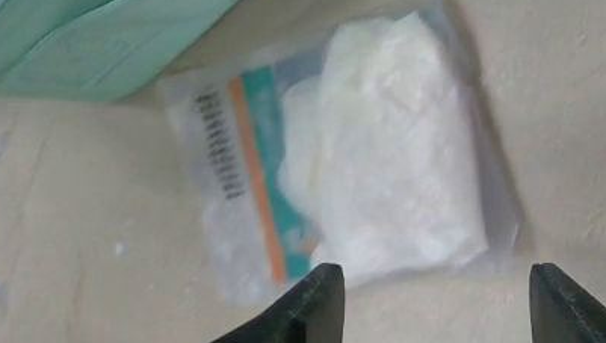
[request] Can you measure point (454, 2) to point (250, 65)? Answer in centimeters.
[reply] 8.4 cm
[request] Can you measure point (565, 12) to point (260, 133)? Answer in centimeters.
[reply] 12.2 cm
[request] Can you measure point (163, 121) to point (511, 296)? Answer in centimeters.
[reply] 15.7 cm
[request] Quick one: depth of point (565, 12)? Answer in centimeters.
[reply] 19.5 cm
[request] When you look at this photo, can you tell me which of the two, point (454, 2) or point (163, 121), is positioned farther away from the camera that took it?
[reply] point (163, 121)
[request] What distance is point (511, 296) from the camera at? Answer in centimeters.
[reply] 21.1 cm
